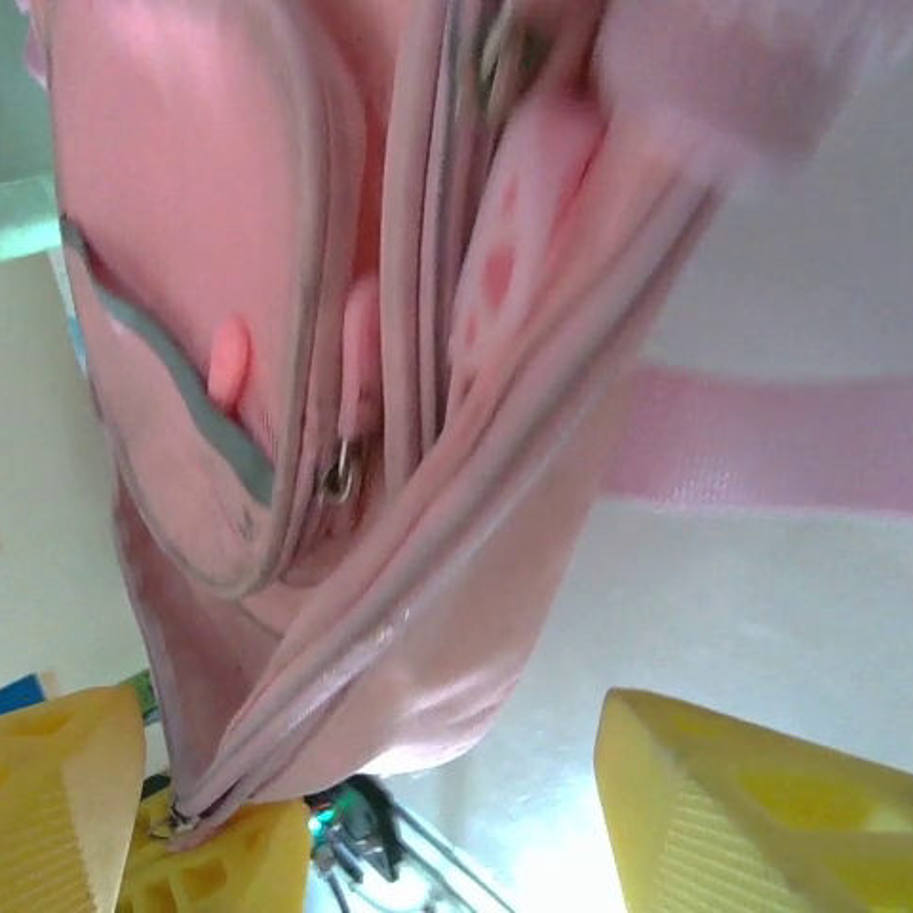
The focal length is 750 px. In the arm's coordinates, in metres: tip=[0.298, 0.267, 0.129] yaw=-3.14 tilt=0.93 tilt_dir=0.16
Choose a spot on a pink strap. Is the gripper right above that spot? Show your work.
Pink strap: pixel (881, 446)
Where the gripper would land: (815, 435)
Gap right in the image ≈ 0.011 m
Gap up in the image ≈ 0.004 m
Image right, in the arm's axes = (cos(yaw), sin(yaw)) = (cos(-3.14), sin(-3.14)) = (-1.000, -0.002)
Image up, in the arm's axes = (-sin(yaw), cos(yaw)) = (0.002, -1.000)
Move = gap right * image right + gap up * image up = 0.011 * (-1.000, -0.002) + 0.004 * (0.002, -1.000) = (-0.011, -0.004) m
New position = tip + move = (0.298, 0.267) + (-0.011, -0.004) = (0.287, 0.263) m
Length of the move = sqrt((-0.011)^2 + (-0.004)^2) = 0.012 m
Lined up (within 0.02 m)? 0.012 < 0.02, so yes
